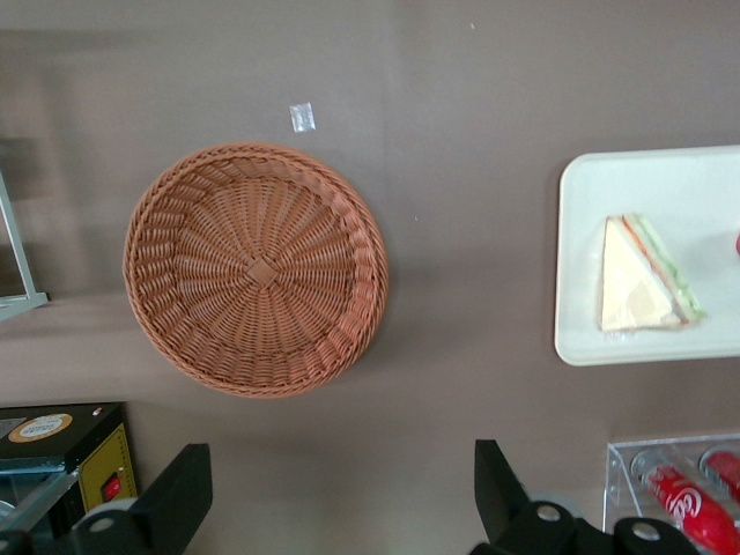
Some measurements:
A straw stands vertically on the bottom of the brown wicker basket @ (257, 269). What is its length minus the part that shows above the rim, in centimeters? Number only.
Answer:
4.9
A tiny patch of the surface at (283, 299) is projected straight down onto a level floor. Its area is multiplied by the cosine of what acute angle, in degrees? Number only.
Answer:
2
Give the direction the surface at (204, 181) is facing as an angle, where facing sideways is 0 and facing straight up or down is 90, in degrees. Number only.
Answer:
30
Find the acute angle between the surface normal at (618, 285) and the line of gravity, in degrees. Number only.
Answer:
6
